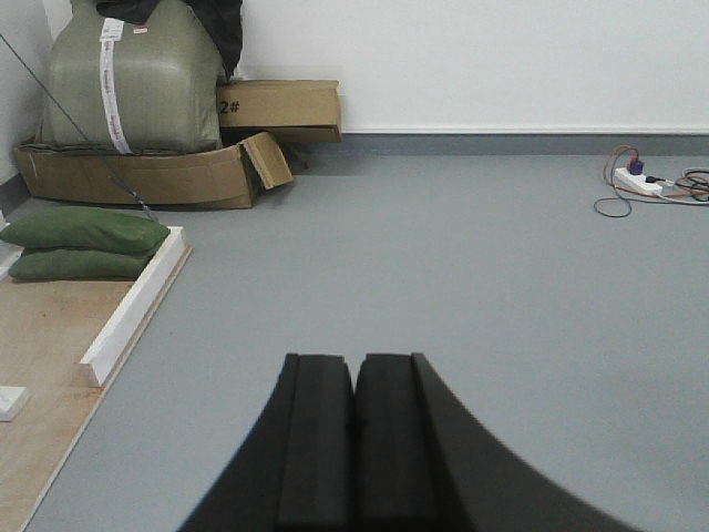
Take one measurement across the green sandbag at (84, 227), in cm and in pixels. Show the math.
True span: about 13.2 cm
Endpoints: (83, 247), (86, 206)
Apparent span = sqrt((86 - 83)^2 + (247 - 206)^2) = 41 px
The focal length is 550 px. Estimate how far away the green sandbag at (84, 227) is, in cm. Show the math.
Depth = focal length * true span / apparent span = 550 * 13.2 / 41 = 177.1 cm
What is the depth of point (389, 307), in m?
1.604
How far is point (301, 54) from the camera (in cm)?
237.3
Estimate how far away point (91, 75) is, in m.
1.927
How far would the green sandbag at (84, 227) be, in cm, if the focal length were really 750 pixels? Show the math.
Depth = focal length * true span / apparent span = 750 * 13.2 / 41 = 241.5 cm
